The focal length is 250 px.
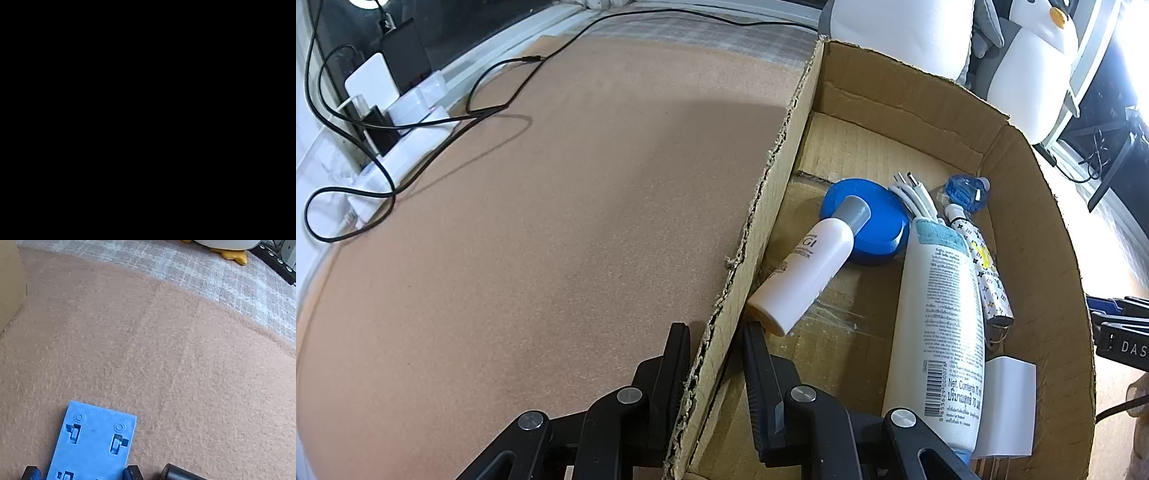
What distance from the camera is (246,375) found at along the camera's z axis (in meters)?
0.17

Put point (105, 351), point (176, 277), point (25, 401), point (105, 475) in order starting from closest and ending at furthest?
point (105, 475)
point (25, 401)
point (105, 351)
point (176, 277)

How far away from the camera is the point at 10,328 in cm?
15.5

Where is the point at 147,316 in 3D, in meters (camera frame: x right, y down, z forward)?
(0.001, -0.031, 0.179)

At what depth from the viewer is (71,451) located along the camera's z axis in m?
0.11

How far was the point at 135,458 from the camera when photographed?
126mm

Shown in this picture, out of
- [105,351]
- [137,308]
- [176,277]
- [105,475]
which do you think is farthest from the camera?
[176,277]

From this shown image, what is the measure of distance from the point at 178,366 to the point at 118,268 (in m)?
0.10

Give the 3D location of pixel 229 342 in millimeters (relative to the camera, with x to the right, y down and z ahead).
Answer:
(61, -15, 181)

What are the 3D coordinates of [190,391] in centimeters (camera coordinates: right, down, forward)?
(2.6, 1.9, 15.3)

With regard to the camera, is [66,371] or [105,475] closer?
[105,475]

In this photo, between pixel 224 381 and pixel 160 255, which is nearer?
pixel 224 381

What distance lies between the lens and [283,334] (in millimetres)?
206

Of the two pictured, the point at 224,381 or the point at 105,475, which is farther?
the point at 224,381

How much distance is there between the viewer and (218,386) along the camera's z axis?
6.28 inches

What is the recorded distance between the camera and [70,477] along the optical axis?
105 millimetres

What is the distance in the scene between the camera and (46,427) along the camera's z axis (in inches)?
4.91

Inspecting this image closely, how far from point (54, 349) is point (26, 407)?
0.137 ft

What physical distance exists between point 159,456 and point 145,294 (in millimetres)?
118

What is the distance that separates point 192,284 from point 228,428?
12.4 cm

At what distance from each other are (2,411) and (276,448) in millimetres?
173

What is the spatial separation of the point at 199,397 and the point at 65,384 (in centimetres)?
8.1

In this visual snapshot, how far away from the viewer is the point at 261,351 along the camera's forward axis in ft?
0.60
